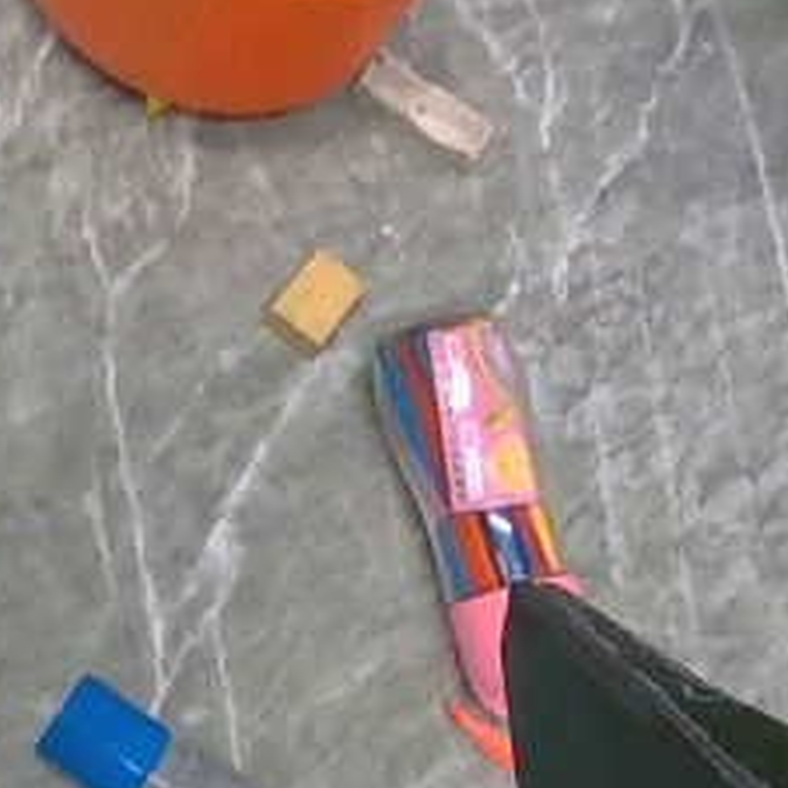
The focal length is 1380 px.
- With the gripper opened to 60 millimetres, will the blue cap fit between the fingers? Write 1 for yes and 0 for no.
- 1
- Give me the depth of the yellow eraser at pixel [320, 295].
- Depth: 477 millimetres.
- How far off is the blue cap from whoever took this picture?
- Depth: 385 millimetres.
